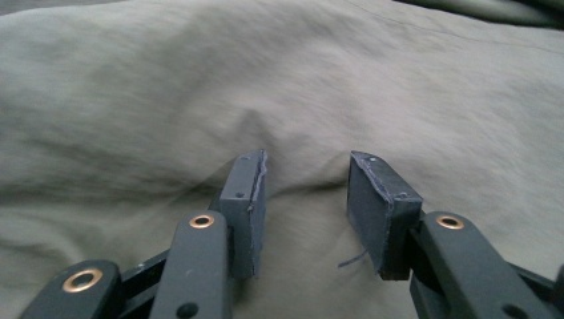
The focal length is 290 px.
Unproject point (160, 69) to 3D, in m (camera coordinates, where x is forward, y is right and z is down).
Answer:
(0.114, -0.048, -0.036)

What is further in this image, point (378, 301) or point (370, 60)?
point (370, 60)

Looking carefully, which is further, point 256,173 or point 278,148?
point 278,148

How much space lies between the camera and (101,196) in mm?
100

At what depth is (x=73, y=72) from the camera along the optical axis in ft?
0.354

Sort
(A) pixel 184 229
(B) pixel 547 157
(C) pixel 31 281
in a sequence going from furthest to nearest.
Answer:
(B) pixel 547 157 > (C) pixel 31 281 > (A) pixel 184 229

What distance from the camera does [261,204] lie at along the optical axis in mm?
88

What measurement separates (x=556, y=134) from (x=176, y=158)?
0.198 m

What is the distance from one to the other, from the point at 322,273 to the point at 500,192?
0.093 m

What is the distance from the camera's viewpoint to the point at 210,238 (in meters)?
0.065

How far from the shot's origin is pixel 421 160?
12.6 centimetres

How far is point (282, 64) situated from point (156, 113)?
7.1 cm

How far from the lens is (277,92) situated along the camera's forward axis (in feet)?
0.450

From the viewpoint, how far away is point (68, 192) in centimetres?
9.8

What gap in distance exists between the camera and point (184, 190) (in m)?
0.108

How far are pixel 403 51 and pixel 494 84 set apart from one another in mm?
55

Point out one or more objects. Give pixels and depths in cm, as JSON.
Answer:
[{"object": "cloth", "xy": [266, 80], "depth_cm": 14.1}]

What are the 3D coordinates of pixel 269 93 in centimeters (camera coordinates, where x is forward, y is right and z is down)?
(13.5, -0.6, -3.1)
